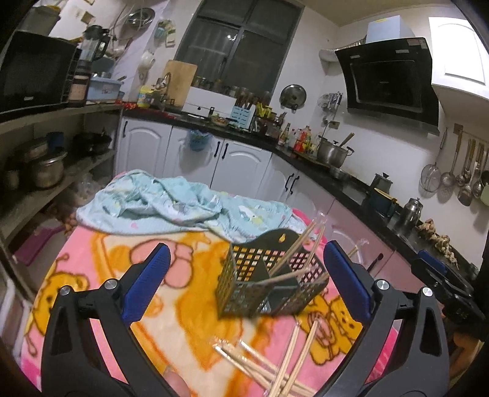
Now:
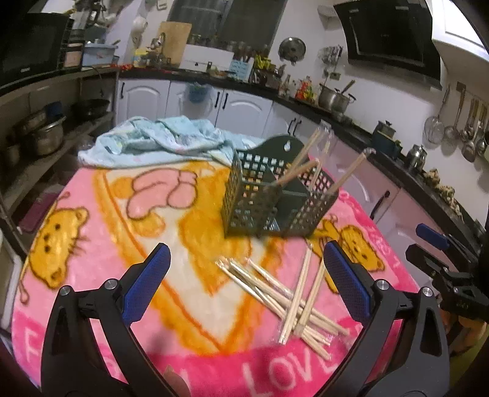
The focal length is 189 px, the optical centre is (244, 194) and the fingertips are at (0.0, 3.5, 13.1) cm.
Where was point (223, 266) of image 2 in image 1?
[216, 347]
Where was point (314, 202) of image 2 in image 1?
[304, 290]
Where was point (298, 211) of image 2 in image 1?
[288, 298]
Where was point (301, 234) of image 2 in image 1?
[290, 312]
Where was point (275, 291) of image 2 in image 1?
[262, 368]
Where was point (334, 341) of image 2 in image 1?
out of view
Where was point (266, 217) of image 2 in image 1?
[259, 302]
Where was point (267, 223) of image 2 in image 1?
[260, 305]
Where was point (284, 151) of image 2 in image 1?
[279, 242]
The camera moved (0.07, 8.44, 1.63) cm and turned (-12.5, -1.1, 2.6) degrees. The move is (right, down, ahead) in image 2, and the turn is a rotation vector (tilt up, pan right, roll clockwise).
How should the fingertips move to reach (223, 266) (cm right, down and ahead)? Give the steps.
Match in image 1: (216, 347)
Lens distortion: too large to triangulate
Depth by eye: about 25.2 cm
Right of the camera: about -3.0 cm
Down from the camera: about 10.2 cm
Offset = (right, down, depth) - fingertips = (-3.0, 10.2, 25.2) - (0.0, 3.5, 13.1) = (-3.0, 6.7, 12.1) cm
Would the fingertips close on that exact spot? no
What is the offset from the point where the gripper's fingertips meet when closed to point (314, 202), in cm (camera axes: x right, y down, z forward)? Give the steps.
Match in image 1: (304, 290)
Lens distortion: too large to triangulate
Depth by eye: about 29.5 cm
Right of the camera: about 11.5 cm
Down from the camera: about 1.2 cm
Offset = (right, down, depth) - fingertips = (11.5, 1.2, 29.5) - (0.0, 3.5, 13.1) = (11.5, -2.3, 16.4) cm
Would the fingertips close on that exact spot? no
